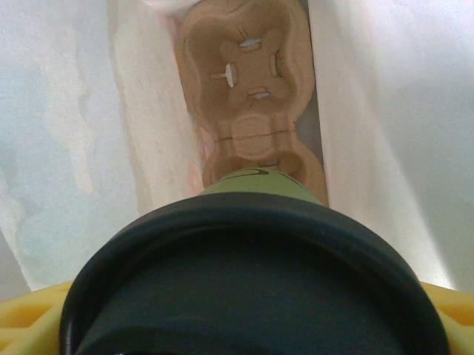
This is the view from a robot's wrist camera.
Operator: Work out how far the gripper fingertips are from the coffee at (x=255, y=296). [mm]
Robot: 43
